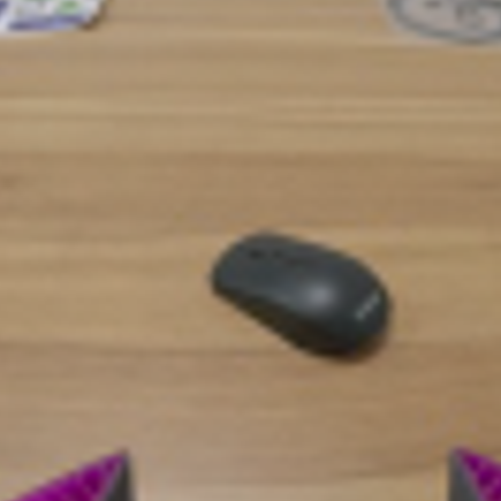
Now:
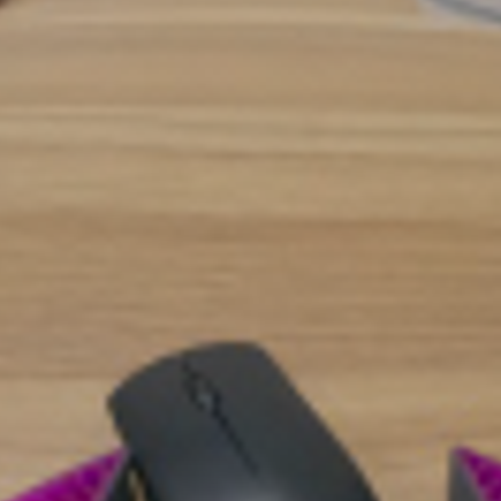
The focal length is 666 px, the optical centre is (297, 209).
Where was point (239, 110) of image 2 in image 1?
[283, 97]
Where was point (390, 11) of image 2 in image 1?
[372, 33]
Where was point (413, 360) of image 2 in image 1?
[397, 222]
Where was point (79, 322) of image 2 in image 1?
[215, 208]
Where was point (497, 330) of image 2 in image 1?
[442, 209]
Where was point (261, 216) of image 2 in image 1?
[307, 155]
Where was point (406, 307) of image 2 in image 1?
[391, 198]
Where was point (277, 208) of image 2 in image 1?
[315, 151]
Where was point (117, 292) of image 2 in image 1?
[233, 192]
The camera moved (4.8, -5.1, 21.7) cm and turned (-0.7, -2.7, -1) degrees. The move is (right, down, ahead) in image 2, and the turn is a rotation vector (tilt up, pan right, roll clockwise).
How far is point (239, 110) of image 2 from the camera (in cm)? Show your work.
Same point in image 1: (283, 97)
Lens distortion: small
Corrected for the turn = (283, 97) rotated by (0.7, 2.7, 1) degrees = (316, 89)
Shift in x = 316 - 239 = 77 px
Pixels from centre = 316 - 297 = 19 px
Depth = (focal length * move right - pixels from centre * move ahead) / shift = (666 * 4.8 - 19 * 21.7) / 77 = (3196.8 - 412.3) / 77 = 2784.5 / 77 = 36.2 cm
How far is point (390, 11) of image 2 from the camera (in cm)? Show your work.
Same point in image 1: (372, 33)
Lens distortion: too large to triangulate
Depth by eye: about 45.8 cm
